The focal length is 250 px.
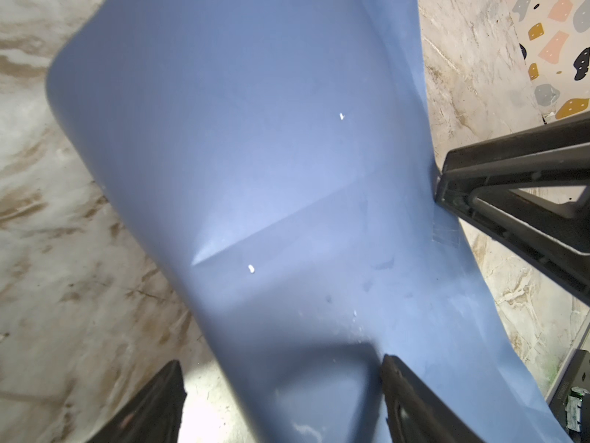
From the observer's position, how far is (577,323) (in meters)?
0.391

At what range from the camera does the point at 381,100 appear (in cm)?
10.5

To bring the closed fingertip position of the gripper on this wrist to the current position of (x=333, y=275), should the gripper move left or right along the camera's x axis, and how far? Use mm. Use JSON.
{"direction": "right", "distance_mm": 18}

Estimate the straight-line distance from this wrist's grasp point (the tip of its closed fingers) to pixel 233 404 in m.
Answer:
0.065

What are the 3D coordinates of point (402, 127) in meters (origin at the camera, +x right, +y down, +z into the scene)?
(0.048, -0.039, 0.116)

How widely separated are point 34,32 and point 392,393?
0.214m

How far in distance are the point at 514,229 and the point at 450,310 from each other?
0.044m

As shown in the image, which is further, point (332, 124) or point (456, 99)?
point (456, 99)

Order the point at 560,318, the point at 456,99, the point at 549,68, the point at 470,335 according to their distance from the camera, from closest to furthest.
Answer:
the point at 470,335, the point at 456,99, the point at 560,318, the point at 549,68

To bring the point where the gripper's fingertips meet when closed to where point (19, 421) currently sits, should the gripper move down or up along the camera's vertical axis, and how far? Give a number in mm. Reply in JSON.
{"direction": "down", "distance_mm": 20}

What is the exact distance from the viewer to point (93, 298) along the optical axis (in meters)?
0.111

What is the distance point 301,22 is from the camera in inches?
3.33

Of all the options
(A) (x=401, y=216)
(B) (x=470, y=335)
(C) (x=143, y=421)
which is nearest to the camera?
(C) (x=143, y=421)

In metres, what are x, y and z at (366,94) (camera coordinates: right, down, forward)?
(0.027, -0.045, 0.099)

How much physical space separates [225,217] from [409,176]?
0.288 ft

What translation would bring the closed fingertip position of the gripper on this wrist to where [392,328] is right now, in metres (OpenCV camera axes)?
(0.044, -0.016, 0.008)

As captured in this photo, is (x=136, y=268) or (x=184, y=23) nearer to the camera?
(x=184, y=23)

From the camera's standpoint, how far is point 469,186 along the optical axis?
0.376 feet

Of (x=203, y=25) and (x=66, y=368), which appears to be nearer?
(x=203, y=25)

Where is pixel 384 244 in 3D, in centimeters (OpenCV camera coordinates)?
(3.5, 0.9, 10.0)

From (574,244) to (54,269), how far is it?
9.58 inches

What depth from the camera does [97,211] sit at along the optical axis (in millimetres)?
118

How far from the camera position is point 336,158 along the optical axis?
88 millimetres

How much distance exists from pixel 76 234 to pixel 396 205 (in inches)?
5.77

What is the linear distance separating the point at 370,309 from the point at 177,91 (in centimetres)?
9.2

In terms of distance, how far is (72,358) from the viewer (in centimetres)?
10.3

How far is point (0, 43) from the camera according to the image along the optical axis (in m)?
0.112
